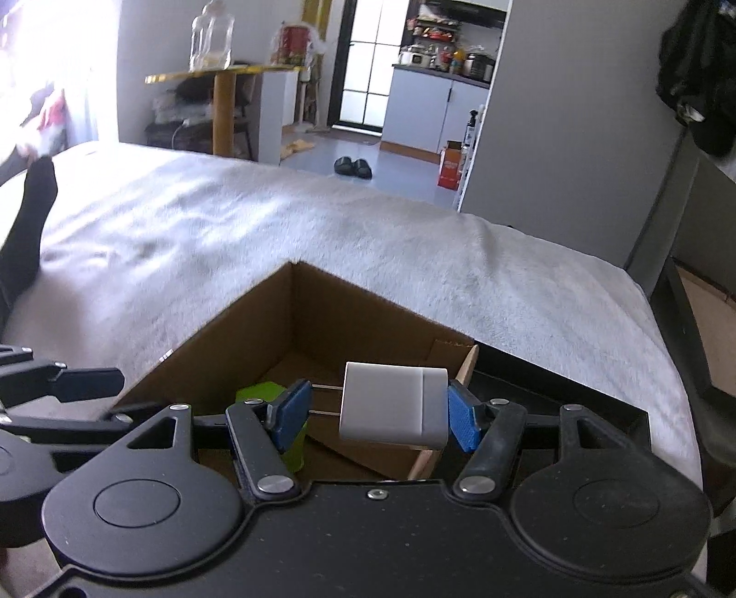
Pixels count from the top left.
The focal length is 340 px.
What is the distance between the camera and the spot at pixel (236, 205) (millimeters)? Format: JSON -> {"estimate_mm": 534}
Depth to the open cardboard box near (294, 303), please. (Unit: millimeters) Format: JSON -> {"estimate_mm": 258}
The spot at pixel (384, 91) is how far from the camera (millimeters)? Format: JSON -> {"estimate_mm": 2582}
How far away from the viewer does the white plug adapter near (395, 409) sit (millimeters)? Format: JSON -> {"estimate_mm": 119}
